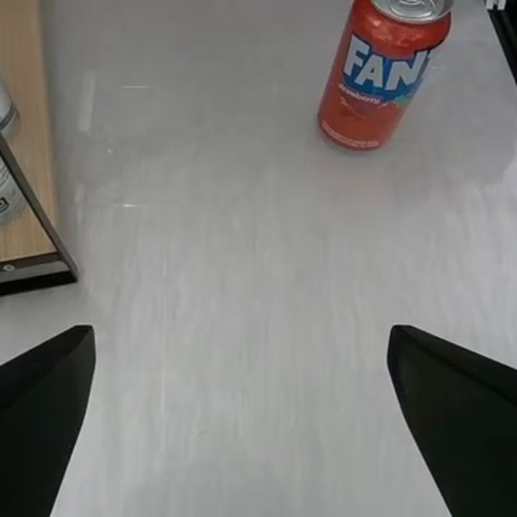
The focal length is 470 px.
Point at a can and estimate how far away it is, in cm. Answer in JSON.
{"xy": [397, 29], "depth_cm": 28.8}
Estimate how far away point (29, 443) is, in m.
0.07
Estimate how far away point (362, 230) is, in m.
0.36
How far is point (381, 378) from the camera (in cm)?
30.8
